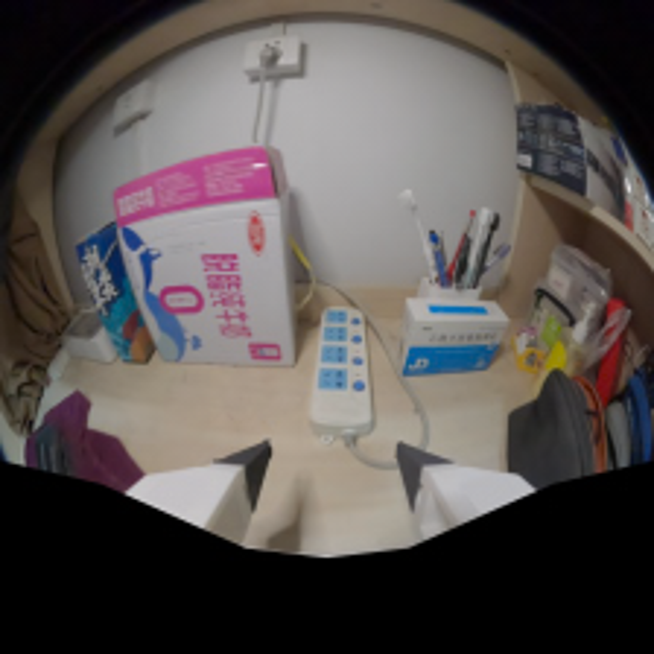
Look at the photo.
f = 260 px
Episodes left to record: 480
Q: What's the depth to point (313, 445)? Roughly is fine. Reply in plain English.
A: By my estimate, point (313, 445) is 26 cm from the camera.
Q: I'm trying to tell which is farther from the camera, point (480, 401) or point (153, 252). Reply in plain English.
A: Checking point (480, 401) against point (153, 252), the farther from the camera turns out to be point (480, 401).
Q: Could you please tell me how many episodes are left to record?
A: 480 episodes
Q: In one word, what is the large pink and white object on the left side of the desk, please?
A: Box
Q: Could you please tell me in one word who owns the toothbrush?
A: Unknown
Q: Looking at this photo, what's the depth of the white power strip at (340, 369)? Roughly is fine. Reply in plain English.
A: The estimated depth of the white power strip at (340, 369) from the camera is 31 cm.
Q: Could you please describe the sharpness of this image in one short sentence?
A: The image is somewhat blurry and low in resolution.
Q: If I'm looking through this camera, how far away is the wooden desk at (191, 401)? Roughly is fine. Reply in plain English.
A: The camera sees the wooden desk at (191, 401) at a depth of 30 cm.
